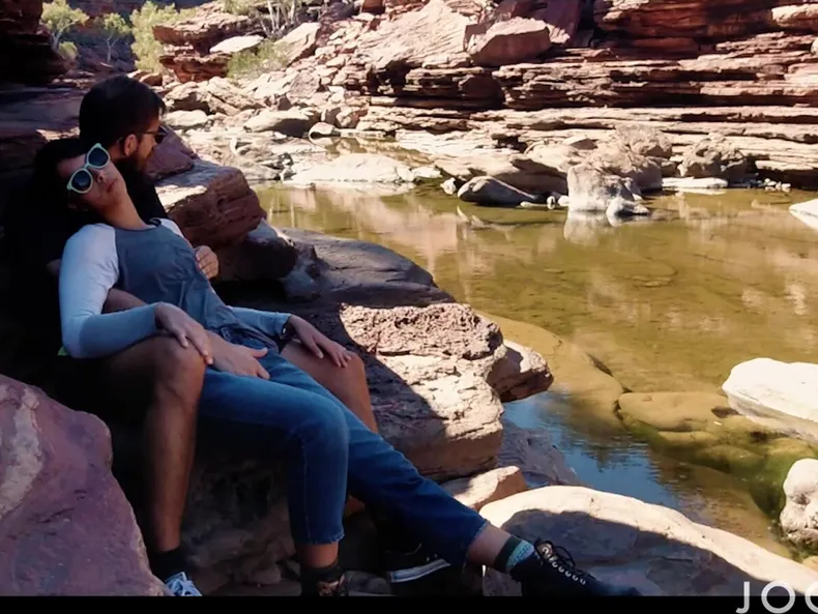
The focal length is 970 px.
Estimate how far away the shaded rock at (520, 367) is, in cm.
462.1
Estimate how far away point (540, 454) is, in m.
4.191
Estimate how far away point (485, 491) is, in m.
3.316
